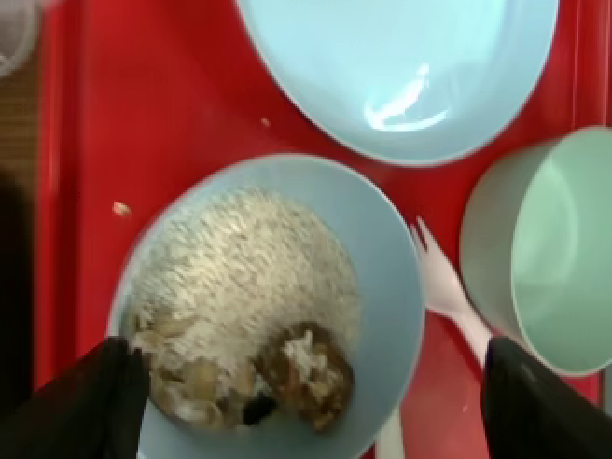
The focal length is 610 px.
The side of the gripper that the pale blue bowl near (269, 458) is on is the left.
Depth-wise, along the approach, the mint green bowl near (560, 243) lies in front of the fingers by 21.5 centimetres.
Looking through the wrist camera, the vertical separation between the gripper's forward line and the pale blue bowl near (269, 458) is 12.4 centimetres down.
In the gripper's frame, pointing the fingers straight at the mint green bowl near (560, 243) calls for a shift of 14.0 centimetres to the right and 12.4 centimetres down.
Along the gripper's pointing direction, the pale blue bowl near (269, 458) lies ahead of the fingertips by 7.8 centimetres.
